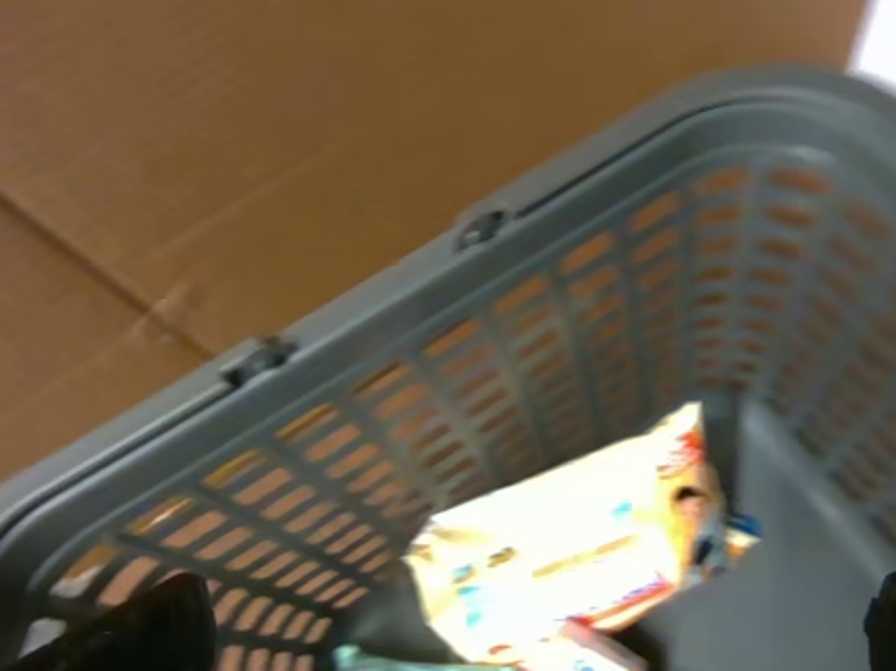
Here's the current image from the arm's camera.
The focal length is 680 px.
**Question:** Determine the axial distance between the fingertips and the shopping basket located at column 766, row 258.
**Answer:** In the pointing direction, the distance still to close between the jaws and the shopping basket located at column 766, row 258 is 10.6 inches.

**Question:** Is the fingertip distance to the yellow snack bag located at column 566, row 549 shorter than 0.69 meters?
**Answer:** yes

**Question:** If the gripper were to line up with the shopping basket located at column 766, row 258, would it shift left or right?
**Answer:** To bring the tool in line with the shopping basket located at column 766, row 258, nudge it right.

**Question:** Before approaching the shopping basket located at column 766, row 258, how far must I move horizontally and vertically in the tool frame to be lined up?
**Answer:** To line the gripper up with the shopping basket located at column 766, row 258 in its own frame, it should move 4.7 inches right and 1.1 inches down.

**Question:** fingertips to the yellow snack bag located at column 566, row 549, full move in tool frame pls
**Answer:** The hand-frame displacement from the fingertips to the yellow snack bag located at column 566, row 549 is 0.7 inches right, 7.8 inches down and 9.7 inches forward.

